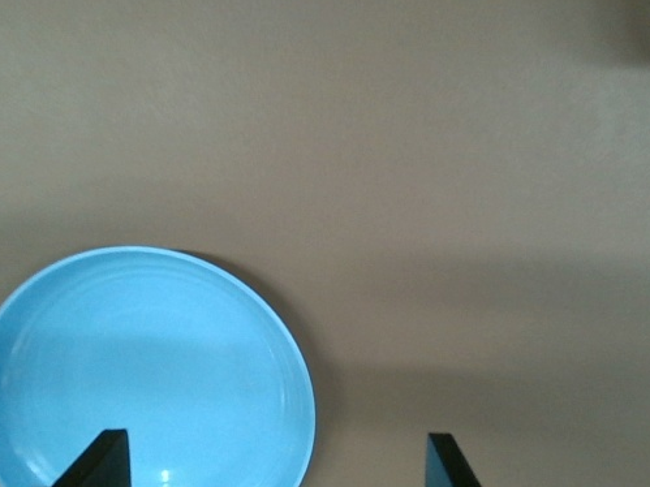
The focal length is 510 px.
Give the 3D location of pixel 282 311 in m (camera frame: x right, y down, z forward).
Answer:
(-0.025, 0.041, 0.297)

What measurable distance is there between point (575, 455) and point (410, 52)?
260 mm

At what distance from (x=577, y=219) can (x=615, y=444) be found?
14.3 centimetres

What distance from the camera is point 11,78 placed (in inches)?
11.03

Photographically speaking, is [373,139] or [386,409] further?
[386,409]

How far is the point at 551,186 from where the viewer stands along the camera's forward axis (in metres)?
0.286

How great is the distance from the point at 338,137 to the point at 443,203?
7.0 centimetres

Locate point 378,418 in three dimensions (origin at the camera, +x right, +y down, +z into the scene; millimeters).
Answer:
(33, 108, 306)

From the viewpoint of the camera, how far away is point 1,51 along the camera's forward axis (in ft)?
0.912

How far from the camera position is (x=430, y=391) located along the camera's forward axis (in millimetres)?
303

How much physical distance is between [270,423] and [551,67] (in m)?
0.258

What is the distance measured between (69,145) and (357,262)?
177mm

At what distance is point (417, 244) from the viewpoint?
291 millimetres

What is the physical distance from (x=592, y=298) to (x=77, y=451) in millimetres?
325

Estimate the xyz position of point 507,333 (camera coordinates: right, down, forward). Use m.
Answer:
(0.108, 0.054, 0.298)

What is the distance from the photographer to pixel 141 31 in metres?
0.276

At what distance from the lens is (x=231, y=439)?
30.3 cm

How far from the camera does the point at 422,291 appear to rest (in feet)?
0.967

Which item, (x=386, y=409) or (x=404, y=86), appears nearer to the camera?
(x=404, y=86)

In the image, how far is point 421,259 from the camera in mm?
292

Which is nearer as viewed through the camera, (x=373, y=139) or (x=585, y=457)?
(x=373, y=139)
